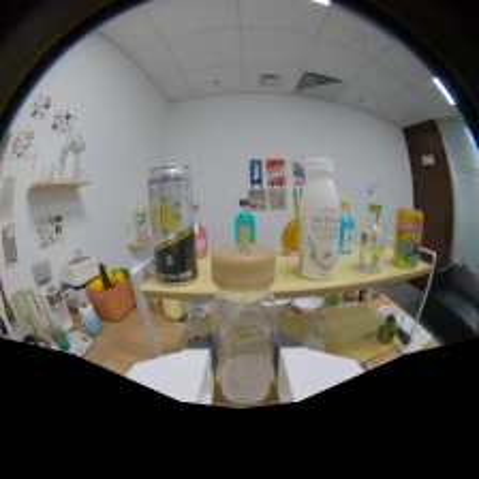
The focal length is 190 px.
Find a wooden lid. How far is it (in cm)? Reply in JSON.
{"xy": [244, 268], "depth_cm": 8.4}
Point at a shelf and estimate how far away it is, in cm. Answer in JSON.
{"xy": [353, 281], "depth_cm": 19.8}
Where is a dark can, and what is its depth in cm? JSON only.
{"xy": [172, 223], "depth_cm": 19.8}
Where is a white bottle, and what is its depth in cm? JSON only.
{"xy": [319, 219], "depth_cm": 19.6}
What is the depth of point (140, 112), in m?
1.207
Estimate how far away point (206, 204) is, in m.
2.034
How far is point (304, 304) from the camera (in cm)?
66.7
